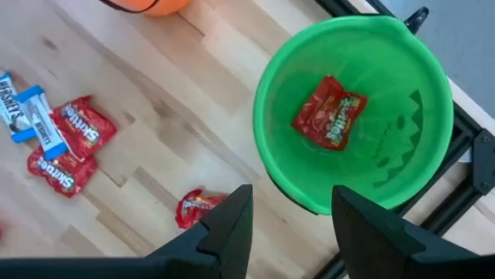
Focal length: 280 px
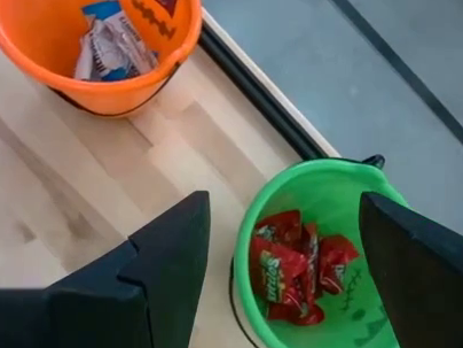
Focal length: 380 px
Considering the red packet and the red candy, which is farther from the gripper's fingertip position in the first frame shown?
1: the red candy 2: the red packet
2
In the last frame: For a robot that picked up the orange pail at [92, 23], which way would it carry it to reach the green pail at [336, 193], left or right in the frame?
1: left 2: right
2
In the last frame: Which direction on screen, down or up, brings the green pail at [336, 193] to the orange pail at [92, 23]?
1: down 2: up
2
